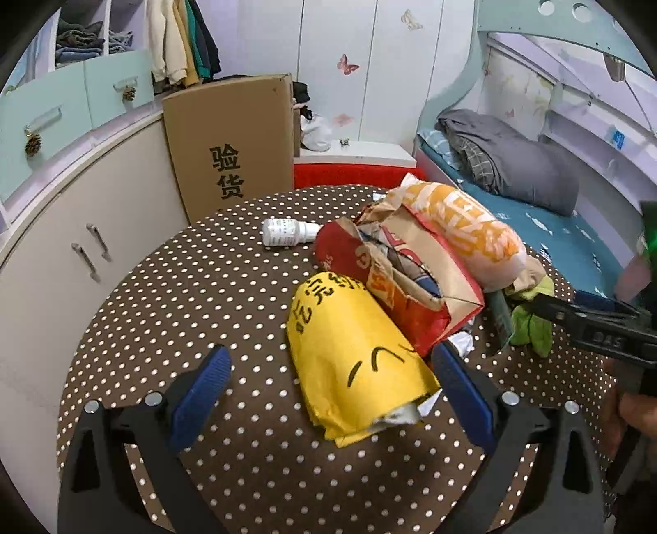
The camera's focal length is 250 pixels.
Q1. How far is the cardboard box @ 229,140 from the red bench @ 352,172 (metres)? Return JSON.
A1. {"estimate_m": 0.691}

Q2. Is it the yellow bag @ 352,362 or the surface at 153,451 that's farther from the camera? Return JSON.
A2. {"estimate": "yellow bag @ 352,362"}

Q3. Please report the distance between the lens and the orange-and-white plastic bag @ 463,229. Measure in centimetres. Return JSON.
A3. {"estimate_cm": 15.4}

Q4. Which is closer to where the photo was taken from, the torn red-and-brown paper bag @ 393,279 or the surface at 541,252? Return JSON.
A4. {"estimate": "torn red-and-brown paper bag @ 393,279"}

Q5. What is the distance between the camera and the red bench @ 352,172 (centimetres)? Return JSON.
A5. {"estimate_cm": 122.7}

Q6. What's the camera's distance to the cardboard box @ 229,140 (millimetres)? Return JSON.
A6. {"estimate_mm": 714}

